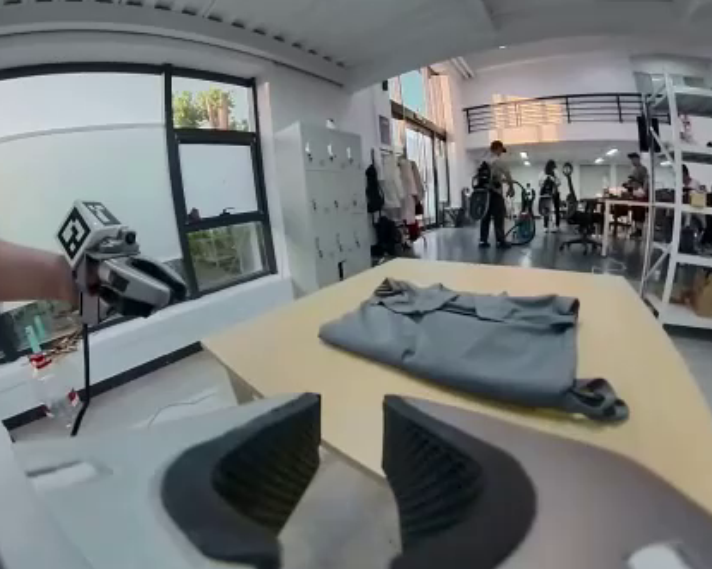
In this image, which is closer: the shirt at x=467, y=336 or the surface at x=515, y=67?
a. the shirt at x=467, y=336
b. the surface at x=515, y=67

a.

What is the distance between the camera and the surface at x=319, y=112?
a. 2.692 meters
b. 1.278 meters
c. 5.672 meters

a.

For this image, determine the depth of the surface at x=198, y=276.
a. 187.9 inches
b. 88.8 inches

b.

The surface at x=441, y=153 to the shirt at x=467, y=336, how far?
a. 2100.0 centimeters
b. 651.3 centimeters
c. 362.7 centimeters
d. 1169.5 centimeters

b.

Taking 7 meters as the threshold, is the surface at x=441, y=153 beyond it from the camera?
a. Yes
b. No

b.

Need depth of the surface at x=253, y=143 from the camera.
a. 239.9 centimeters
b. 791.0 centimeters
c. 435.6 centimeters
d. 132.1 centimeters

a.

